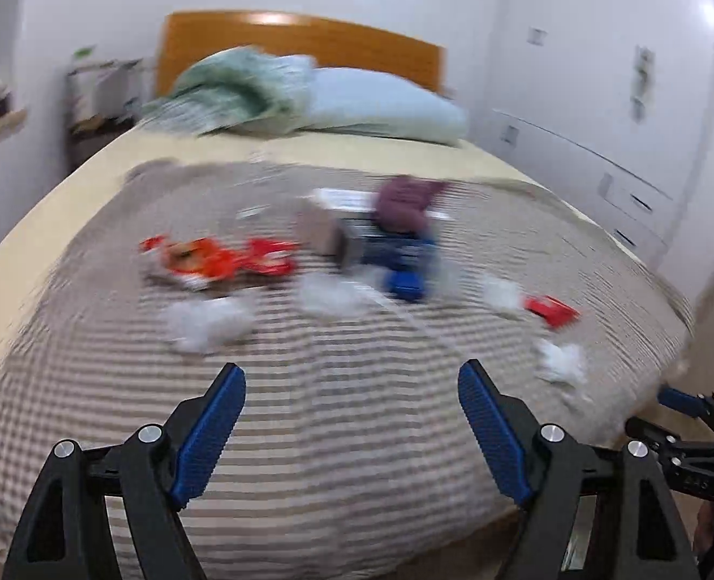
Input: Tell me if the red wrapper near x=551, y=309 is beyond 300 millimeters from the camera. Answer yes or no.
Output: yes
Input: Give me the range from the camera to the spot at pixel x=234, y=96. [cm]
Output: roughly 86.2 centimeters
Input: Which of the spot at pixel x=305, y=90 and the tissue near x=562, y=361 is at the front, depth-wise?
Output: the tissue near x=562, y=361
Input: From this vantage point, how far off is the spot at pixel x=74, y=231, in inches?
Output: roughly 13.8 inches
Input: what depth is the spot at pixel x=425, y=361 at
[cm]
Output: roughly 30.1 centimeters
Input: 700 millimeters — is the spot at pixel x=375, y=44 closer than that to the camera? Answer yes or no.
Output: no
